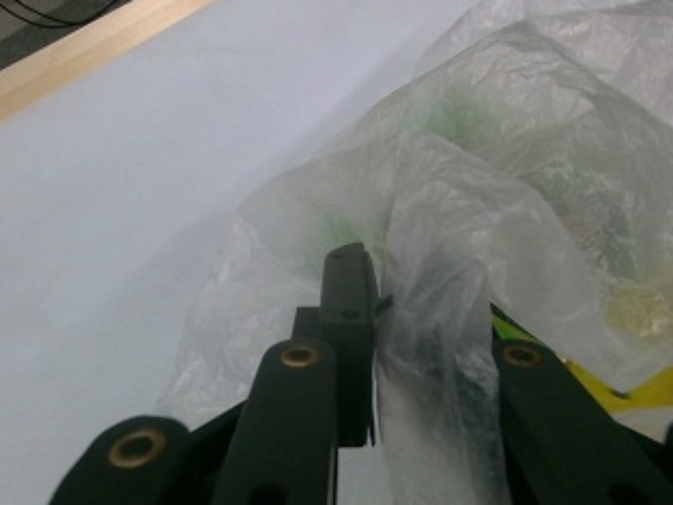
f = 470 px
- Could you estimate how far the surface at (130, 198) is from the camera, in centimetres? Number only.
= 24.0
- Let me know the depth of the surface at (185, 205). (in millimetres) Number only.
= 239
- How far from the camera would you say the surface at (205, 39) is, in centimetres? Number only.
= 28.5
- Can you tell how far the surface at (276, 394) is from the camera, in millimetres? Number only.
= 64
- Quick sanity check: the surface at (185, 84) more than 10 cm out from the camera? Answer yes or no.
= Yes
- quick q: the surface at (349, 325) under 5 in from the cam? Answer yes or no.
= Yes
